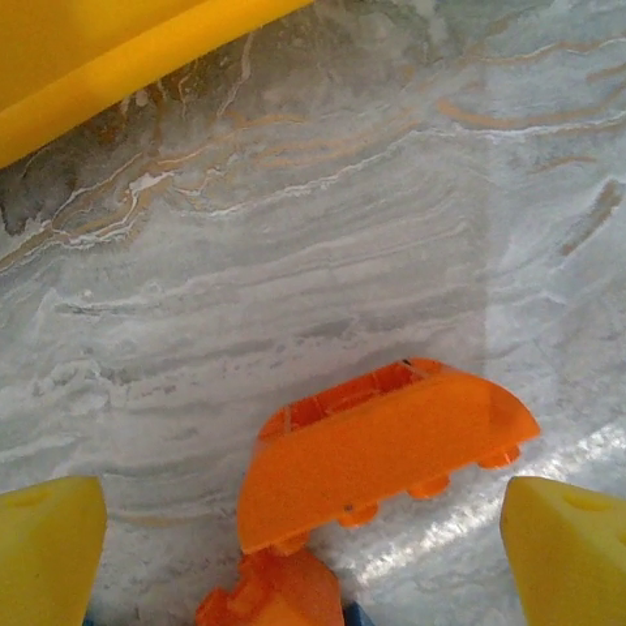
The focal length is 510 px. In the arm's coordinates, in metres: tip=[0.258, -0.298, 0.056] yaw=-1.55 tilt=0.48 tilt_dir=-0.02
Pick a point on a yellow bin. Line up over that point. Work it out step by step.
Yellow bin: pixel (68, 65)
Going straight down, the gripper lands at: (302, 493)
Offset right in the picture ≈ -0.043 m
Offset up in the picture ≈ 0.081 m
Picture right, in the arm's axes = (cos(yaw), sin(yaw)) = (cos(-1.55), sin(-1.55)) = (0.021, -1.000)
Picture up, in the arm's axes = (-sin(yaw), cos(yaw)) = (1.000, 0.021)
Move = offset right × picture right + offset up × picture up = -0.043 × (0.021, -1.000) + 0.081 × (1.000, 0.021) = (0.080, 0.045) m
New position = tip + move = (0.258, -0.298) + (0.080, 0.045) = (0.338, -0.253) m
Length of the move = √(0.080² + 0.045²) = 0.092 m
Already lined up (within 0.02 m)? 0.092 ≥ 0.02, so no
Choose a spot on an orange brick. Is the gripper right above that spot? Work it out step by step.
Orange brick: pixel (381, 450)
Going straight down, the gripper lands at: (302, 493)
Offset right in the picture ≈ 0.015 m
Offset up in the picture ≈ 0.009 m
Picture right, in the arm's axes = (cos(yaw), sin(yaw)) = (cos(-1.55), sin(-1.55)) = (0.021, -1.000)
Picture up, in the arm's axes = (-sin(yaw), cos(yaw)) = (1.000, 0.021)
Move = offset right × picture right + offset up × picture up = 0.015 × (0.021, -1.000) + 0.009 × (1.000, 0.021) = (0.009, -0.015) m
New position = tip + move = (0.258, -0.298) + (0.009, -0.015) = (0.267, -0.313) m
Length of the move = √(0.009² + (-0.015)²) = 0.017 m
Lined up (within 0.02 m)? 0.017 < 0.02, so yes
